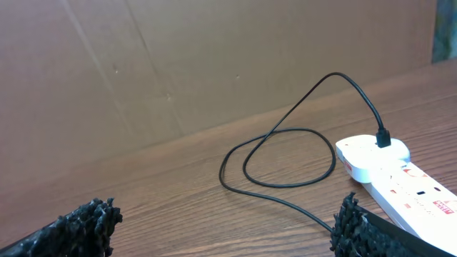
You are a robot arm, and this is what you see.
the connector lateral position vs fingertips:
18.6 cm right
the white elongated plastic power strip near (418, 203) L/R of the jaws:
right
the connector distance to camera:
27.5 cm
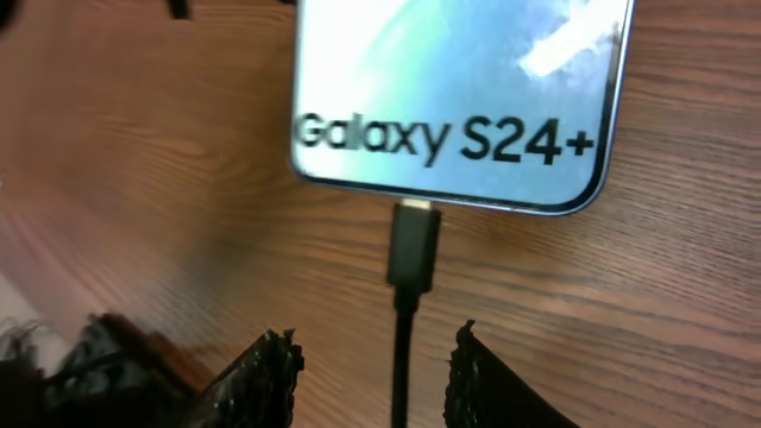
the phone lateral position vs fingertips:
1.7 cm right
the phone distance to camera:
8.1 cm
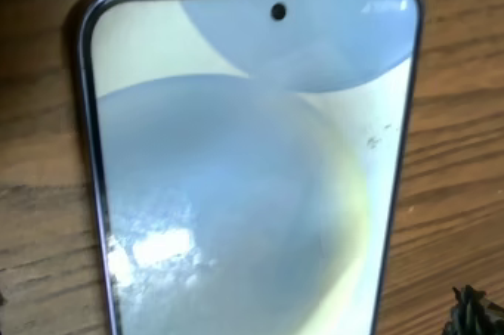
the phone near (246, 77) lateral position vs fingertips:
0.5 cm right
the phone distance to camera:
9.8 cm
